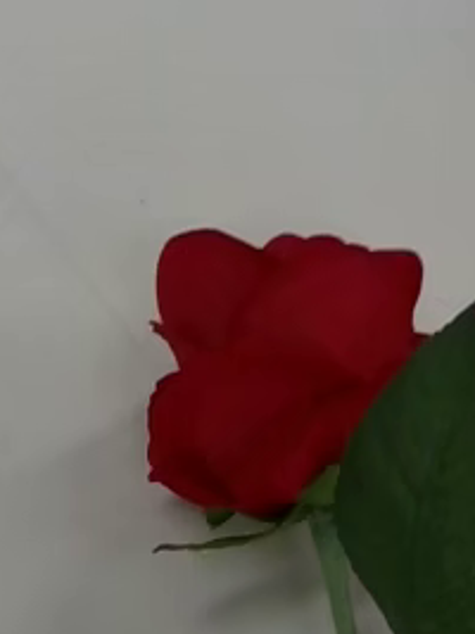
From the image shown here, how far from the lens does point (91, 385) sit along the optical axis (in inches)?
10.23

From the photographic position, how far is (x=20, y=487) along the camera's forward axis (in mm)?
238

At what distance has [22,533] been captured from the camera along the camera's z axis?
0.23m

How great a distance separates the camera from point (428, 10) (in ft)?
1.28

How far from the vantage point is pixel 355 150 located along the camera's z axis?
33.6 centimetres

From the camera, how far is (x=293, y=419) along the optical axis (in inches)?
8.31

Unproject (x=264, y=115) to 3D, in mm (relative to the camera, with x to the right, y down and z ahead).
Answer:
(10, -67, 335)

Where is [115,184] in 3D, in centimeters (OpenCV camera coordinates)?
(-3.7, -3.9, 30.2)

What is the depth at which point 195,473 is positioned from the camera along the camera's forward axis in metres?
0.22

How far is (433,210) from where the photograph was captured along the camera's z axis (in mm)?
329

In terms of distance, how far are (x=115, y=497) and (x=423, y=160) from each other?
0.17 meters

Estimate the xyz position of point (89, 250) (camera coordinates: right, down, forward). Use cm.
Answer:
(-4.3, -1.8, 28.5)

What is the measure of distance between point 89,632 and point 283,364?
0.265ft

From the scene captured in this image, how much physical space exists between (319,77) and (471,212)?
74 millimetres

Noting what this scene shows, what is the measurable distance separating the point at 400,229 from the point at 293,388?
0.12m

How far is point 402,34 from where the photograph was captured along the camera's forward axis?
0.38 metres
